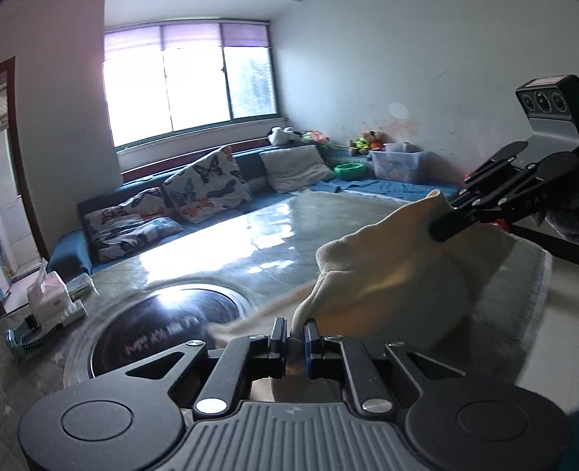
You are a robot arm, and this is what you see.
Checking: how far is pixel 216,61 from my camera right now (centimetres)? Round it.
282 centimetres
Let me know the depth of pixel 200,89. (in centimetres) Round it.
282 centimetres
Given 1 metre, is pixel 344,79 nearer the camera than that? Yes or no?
no
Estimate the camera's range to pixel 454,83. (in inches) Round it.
68 inches
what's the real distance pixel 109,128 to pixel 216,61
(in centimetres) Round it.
170 centimetres
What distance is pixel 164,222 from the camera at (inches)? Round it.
70 inches
